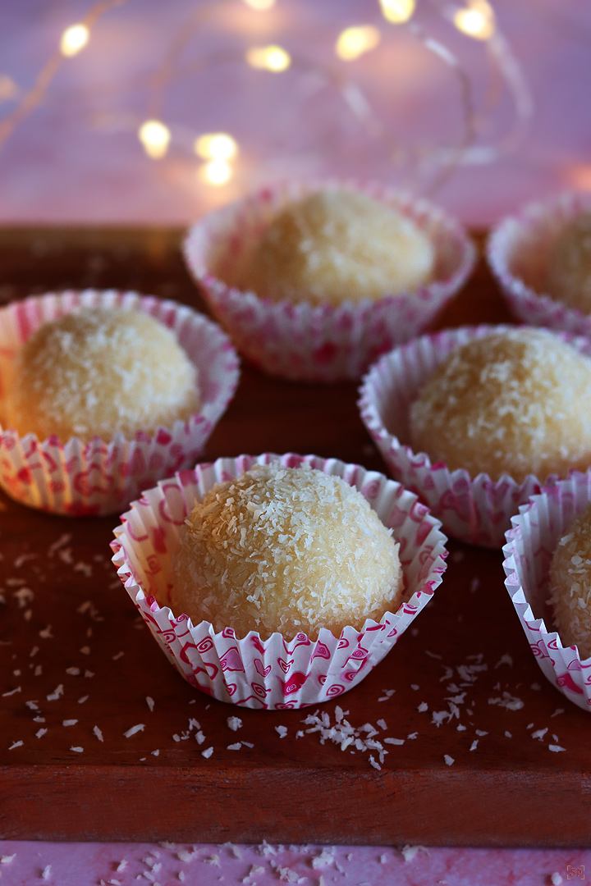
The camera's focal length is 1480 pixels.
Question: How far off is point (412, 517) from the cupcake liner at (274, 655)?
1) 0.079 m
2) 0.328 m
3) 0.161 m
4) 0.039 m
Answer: 4

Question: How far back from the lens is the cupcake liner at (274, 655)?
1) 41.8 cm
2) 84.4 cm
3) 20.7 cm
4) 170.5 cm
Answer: 3

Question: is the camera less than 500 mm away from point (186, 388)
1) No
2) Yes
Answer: 2

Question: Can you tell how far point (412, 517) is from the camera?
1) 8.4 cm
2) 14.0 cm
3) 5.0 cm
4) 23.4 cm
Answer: 4

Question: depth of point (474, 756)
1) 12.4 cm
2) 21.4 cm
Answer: 2

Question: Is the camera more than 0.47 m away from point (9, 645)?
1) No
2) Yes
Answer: 1

